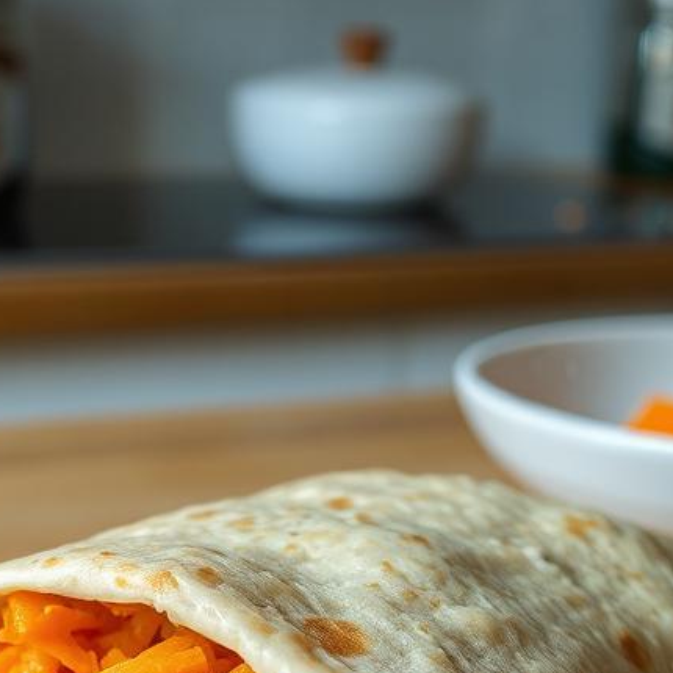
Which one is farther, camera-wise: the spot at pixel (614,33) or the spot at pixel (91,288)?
the spot at pixel (614,33)

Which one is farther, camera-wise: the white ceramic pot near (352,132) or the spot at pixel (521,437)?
the white ceramic pot near (352,132)

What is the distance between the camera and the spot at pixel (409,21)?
approx. 6.9 ft

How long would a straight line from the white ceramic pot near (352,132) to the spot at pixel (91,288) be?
approx. 1.0 ft

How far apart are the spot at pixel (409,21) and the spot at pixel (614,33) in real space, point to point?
approx. 0.6 ft

